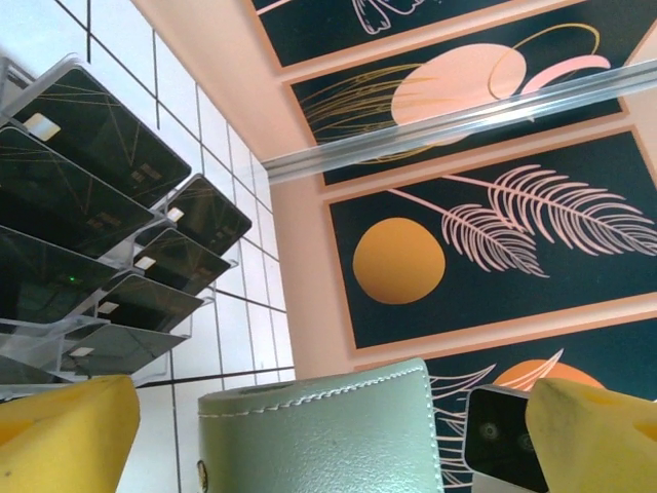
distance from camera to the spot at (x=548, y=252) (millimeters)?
768 mm
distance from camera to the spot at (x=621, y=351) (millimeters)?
694 mm
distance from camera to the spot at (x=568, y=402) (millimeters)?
79 mm
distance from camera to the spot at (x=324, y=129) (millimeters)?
823 mm
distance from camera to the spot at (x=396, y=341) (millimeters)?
778 mm
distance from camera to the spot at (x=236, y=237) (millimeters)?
312 mm
